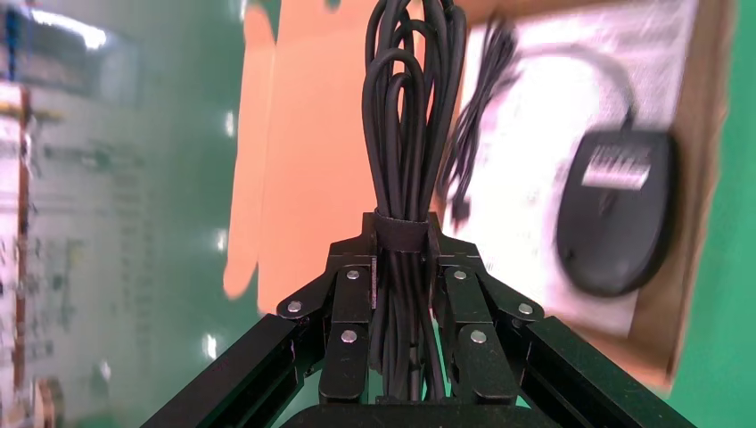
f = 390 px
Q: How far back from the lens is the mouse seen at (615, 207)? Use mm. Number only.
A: 240
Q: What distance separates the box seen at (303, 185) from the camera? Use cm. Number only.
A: 43.7
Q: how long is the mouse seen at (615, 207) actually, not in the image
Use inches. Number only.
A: 4.1
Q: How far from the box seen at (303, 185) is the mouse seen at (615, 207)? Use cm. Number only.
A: 30.6
